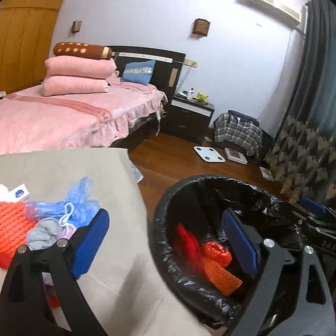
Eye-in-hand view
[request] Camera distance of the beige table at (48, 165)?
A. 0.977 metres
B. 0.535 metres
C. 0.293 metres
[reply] C. 0.293 metres
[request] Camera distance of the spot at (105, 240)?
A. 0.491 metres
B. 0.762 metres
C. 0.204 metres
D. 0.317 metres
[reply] C. 0.204 metres
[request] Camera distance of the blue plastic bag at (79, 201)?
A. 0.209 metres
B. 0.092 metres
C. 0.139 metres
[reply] A. 0.209 metres
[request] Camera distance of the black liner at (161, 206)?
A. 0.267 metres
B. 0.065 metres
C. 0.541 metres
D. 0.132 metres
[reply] A. 0.267 metres
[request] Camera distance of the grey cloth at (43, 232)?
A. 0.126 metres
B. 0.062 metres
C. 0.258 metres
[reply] A. 0.126 metres
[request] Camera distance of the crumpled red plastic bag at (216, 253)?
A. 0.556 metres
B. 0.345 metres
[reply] B. 0.345 metres
